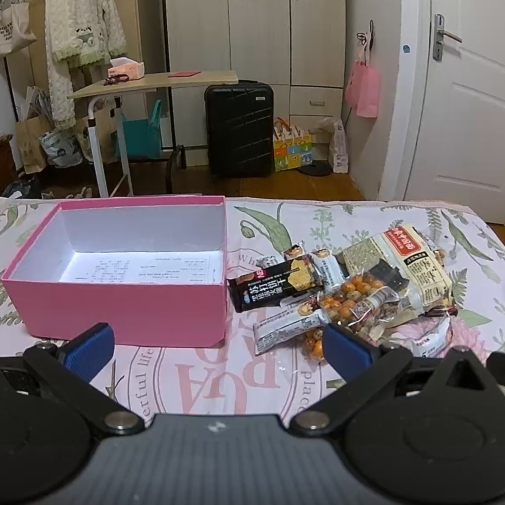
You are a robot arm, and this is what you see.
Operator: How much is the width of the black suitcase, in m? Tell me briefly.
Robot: That'd be about 0.36 m.
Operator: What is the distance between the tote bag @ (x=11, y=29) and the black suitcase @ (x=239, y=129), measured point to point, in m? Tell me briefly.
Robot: Around 1.45 m, point to point.
